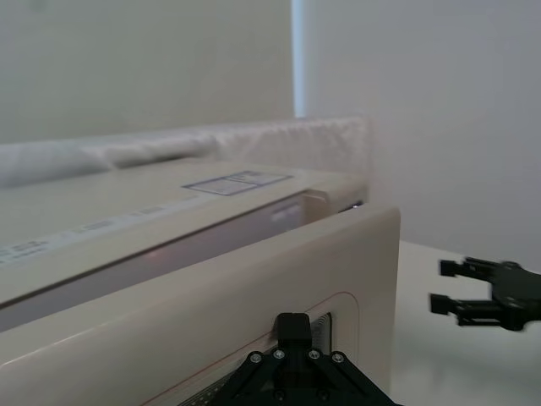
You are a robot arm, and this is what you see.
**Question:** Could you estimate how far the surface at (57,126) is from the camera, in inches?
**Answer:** Around 19.3 inches

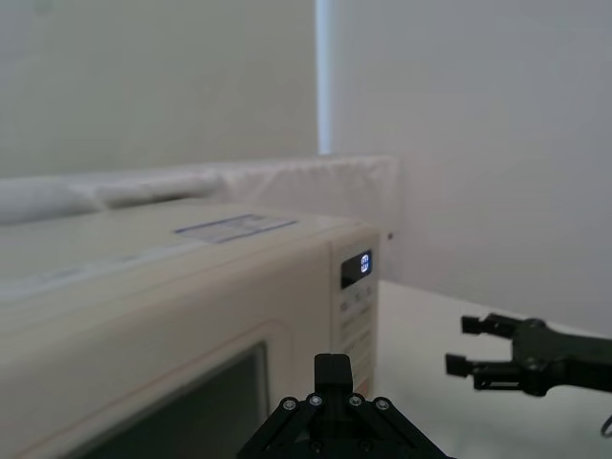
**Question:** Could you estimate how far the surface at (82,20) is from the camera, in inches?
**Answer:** Around 20.2 inches

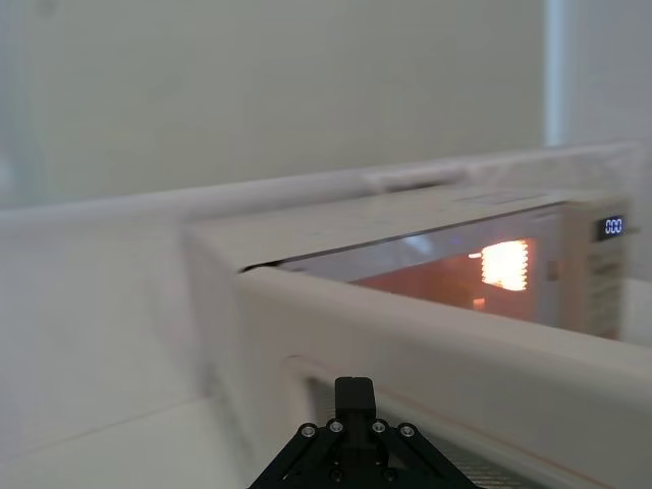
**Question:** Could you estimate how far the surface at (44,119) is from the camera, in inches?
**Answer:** Around 20.9 inches

